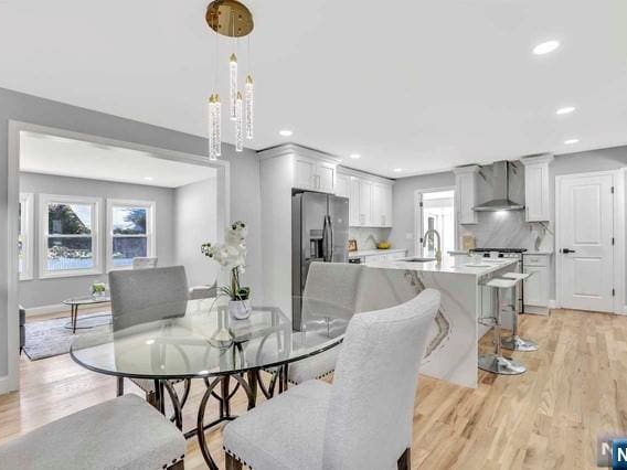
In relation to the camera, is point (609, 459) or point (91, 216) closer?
point (609, 459)

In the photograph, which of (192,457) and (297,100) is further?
(297,100)

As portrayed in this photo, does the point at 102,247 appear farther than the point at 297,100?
Yes

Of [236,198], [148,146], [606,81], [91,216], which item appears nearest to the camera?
[606,81]

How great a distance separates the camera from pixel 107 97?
9.31ft

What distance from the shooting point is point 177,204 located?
24.6ft

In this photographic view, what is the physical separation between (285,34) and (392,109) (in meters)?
1.48

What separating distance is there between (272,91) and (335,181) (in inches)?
93.5

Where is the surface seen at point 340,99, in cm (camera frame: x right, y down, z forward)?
(24, -118, 290)

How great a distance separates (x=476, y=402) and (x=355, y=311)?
1054 mm

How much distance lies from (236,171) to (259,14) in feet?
8.62

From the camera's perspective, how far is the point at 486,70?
2353 mm

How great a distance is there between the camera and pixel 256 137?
4.02 metres

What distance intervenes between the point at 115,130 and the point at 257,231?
1958mm

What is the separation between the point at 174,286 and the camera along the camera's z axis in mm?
2505

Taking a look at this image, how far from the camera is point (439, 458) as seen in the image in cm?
173

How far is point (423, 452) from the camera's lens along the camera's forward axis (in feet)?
5.85

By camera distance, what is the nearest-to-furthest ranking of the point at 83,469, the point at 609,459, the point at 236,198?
1. the point at 83,469
2. the point at 609,459
3. the point at 236,198

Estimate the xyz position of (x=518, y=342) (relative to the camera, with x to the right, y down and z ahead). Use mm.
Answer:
(2153, 1130, 3410)

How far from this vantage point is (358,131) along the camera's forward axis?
12.4 feet

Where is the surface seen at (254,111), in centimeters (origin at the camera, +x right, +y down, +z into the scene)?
(-56, -118, 319)

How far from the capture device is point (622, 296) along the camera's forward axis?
14.8 feet

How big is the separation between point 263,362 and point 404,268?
1936 mm
